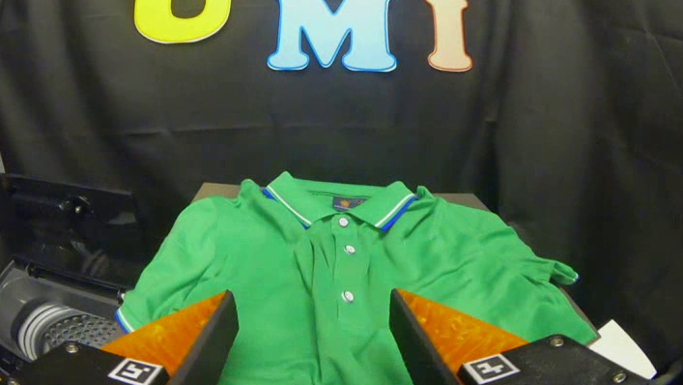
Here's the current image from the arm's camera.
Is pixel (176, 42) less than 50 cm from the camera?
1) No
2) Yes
1
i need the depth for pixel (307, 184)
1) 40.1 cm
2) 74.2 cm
1
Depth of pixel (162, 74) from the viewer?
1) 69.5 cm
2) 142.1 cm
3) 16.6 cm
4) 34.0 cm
1
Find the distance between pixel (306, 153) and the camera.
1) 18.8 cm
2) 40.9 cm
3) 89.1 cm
3
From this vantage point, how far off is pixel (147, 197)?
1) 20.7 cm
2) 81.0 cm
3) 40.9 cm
2
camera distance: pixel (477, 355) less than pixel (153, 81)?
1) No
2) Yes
2
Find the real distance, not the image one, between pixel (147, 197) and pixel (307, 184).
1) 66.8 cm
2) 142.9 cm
1
